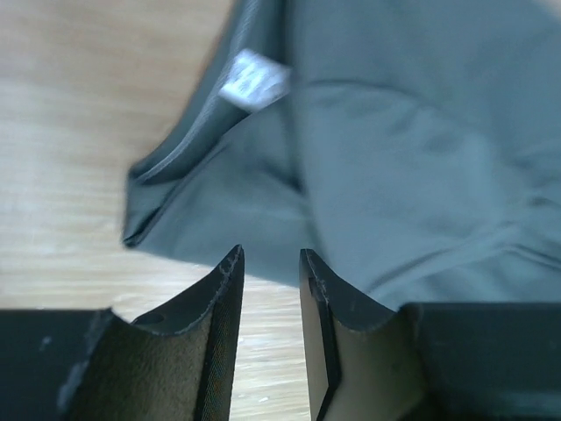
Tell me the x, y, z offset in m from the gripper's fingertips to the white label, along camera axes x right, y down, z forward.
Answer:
-0.008, -0.082, 0.017
